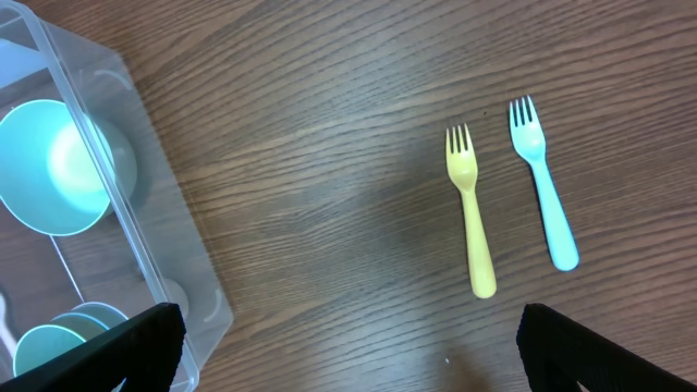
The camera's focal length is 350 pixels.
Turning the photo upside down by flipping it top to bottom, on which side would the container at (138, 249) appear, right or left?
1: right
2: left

2: left

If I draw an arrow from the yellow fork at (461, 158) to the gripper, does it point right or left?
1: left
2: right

1: left

